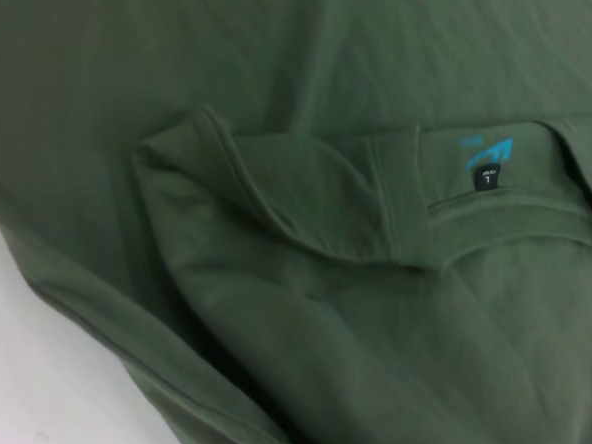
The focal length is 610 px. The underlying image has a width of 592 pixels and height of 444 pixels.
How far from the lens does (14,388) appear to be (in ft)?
0.66

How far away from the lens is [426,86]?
346 mm

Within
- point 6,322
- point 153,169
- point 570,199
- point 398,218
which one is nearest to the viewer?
point 6,322

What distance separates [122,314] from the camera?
21.6 centimetres

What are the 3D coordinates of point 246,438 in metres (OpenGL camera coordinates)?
(-0.018, -0.079, -0.223)

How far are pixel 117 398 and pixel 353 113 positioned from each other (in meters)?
0.18

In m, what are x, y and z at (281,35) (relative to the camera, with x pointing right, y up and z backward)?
(-0.007, 0.093, -0.306)

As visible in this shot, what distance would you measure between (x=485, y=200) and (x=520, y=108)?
83mm

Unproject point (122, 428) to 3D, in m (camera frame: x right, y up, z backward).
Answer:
(-0.061, -0.072, -0.213)

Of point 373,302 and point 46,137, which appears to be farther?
point 373,302

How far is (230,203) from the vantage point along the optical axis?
0.851 ft

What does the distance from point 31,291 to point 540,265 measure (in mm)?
261

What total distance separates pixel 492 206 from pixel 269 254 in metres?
0.14

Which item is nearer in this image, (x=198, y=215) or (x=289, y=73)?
(x=198, y=215)

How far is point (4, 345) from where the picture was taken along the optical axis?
0.20 m

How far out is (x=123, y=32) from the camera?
26.5 centimetres

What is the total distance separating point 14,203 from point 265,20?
15.3 cm

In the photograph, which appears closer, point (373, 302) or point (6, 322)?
point (6, 322)

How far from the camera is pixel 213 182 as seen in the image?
0.839 ft

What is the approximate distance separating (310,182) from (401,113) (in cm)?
7.9

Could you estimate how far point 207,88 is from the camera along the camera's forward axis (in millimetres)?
277

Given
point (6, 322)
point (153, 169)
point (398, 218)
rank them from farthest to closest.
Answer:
1. point (398, 218)
2. point (153, 169)
3. point (6, 322)

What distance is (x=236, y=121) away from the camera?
0.28m
